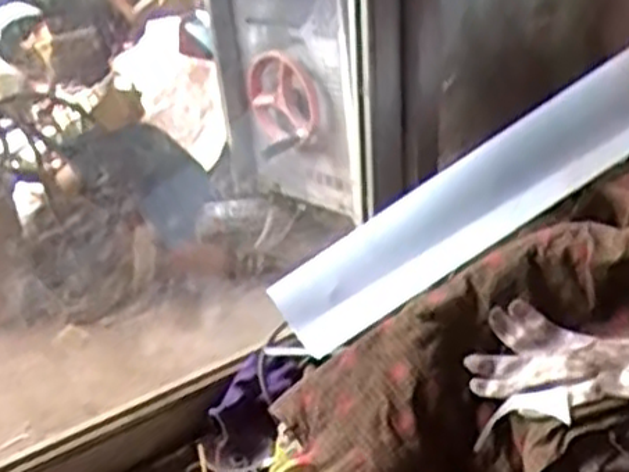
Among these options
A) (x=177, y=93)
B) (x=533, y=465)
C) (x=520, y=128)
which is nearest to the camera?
(x=533, y=465)

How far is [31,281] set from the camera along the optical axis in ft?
3.488

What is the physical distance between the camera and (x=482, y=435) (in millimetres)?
979

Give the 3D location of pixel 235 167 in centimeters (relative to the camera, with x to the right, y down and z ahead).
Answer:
(-15.5, -13.5, 172.4)

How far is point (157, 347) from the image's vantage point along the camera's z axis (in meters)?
1.510

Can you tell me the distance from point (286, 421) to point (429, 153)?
1.709 feet

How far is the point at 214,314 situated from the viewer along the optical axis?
146.8 centimetres

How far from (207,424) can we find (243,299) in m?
0.238

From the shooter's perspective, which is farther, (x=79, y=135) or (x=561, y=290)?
(x=79, y=135)

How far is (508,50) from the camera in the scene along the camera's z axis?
56.93 inches

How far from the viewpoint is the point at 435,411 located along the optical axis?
3.187ft

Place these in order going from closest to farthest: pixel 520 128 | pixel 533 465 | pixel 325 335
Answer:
1. pixel 533 465
2. pixel 325 335
3. pixel 520 128

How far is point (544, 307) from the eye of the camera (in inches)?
40.72

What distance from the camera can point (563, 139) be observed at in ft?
4.208

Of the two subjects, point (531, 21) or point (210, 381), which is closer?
point (210, 381)

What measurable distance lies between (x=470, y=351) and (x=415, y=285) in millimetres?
114

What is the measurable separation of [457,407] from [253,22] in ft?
2.774

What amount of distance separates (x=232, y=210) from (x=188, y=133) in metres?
0.208

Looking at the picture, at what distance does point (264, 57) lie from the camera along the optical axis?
156.9 centimetres

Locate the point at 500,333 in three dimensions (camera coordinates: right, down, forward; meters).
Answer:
(0.219, 0.115, 1.036)

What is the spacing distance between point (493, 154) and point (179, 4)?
181.1 centimetres

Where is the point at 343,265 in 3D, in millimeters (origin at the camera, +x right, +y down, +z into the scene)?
(39, 40, 1189)

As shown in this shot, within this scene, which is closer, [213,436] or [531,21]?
[213,436]
